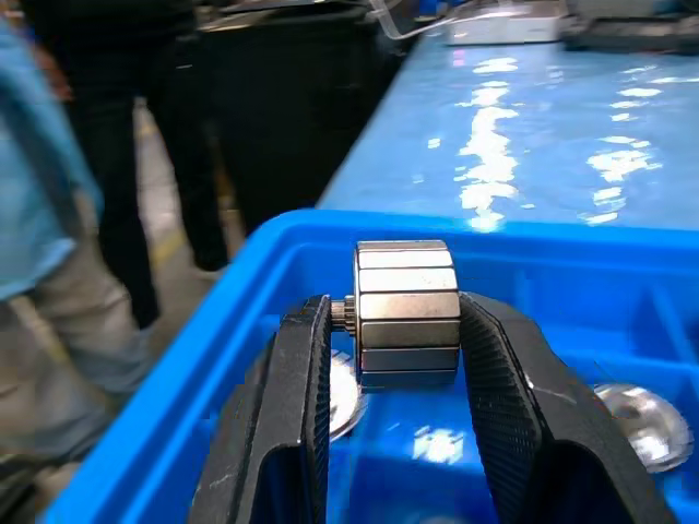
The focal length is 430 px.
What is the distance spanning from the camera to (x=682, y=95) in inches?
18.53

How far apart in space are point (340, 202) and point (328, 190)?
0.02 meters

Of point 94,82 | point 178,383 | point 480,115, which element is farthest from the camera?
point 94,82

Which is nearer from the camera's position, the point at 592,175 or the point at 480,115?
the point at 592,175

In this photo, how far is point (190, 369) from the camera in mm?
140

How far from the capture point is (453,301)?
0.09 m

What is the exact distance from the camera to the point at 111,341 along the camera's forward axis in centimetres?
91.1

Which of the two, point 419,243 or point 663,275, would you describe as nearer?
point 419,243

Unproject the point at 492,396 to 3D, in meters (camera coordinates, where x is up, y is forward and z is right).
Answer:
(-0.024, 0.076, 0.026)

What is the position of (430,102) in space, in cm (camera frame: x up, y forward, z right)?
(19.5, 53.0, 10.7)

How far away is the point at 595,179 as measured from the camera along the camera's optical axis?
33.2 centimetres

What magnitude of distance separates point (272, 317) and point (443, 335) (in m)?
0.10

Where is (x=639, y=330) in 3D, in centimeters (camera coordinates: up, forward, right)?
(-3.0, 18.2, 12.6)

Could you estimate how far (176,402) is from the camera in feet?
0.43

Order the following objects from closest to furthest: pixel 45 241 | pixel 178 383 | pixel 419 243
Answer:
pixel 419 243
pixel 178 383
pixel 45 241

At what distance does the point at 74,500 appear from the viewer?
0.11 metres

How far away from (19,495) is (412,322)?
106.4 centimetres

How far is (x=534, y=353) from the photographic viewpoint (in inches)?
2.85

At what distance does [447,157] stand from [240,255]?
0.26 meters

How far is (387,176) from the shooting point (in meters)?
0.37

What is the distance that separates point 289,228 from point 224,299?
2.01 inches

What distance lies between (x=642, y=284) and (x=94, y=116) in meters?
1.01

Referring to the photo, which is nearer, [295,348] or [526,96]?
[295,348]
